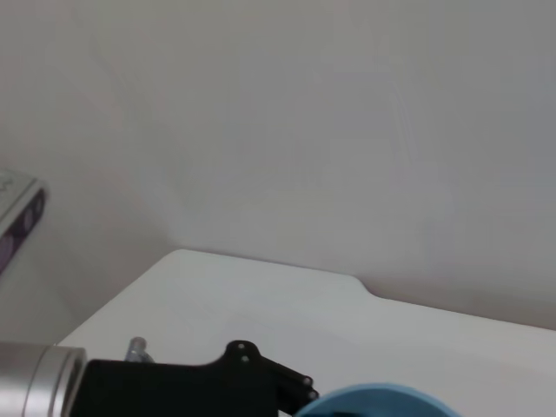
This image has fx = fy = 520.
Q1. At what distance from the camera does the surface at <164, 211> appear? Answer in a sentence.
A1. It's 76.6cm away.

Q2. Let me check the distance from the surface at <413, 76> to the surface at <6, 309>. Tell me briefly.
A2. Roughly 105.0cm.

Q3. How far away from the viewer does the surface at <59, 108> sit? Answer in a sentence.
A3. The depth is 73.8cm.

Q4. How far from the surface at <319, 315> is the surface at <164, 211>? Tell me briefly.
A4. Looks like 32.4cm.

